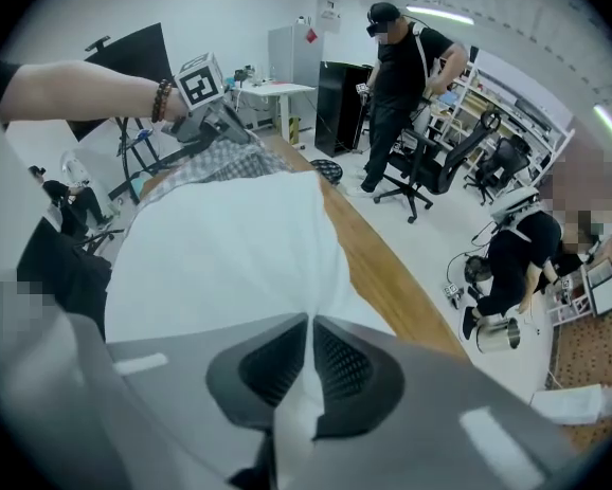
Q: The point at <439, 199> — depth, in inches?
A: Roughly 57 in.
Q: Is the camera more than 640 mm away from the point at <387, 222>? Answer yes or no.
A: Yes.
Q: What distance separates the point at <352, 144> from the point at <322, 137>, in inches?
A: Roughly 15 in.
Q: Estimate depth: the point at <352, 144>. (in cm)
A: Roughly 169 cm.
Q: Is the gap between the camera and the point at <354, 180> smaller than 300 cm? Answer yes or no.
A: Yes.
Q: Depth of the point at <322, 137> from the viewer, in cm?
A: Roughly 162 cm.
